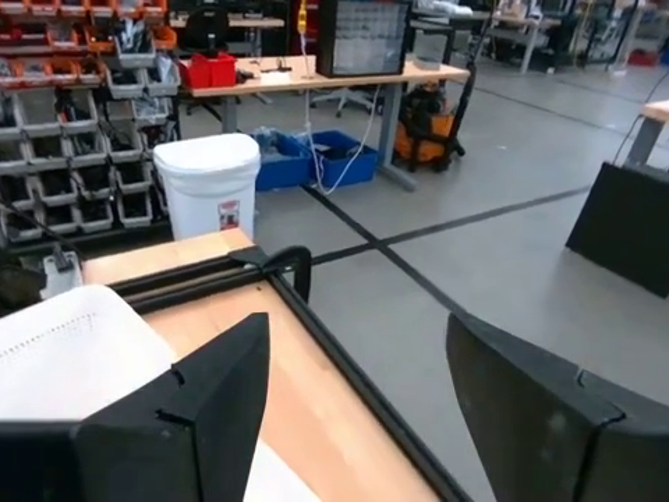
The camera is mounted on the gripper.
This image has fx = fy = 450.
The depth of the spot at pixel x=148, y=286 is 71.1cm.
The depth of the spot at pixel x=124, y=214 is 216.9cm.
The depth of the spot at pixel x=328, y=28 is 242.2cm.
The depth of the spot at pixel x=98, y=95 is 196.0cm.
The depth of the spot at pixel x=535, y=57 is 633.0cm.
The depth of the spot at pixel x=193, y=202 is 185.0cm.
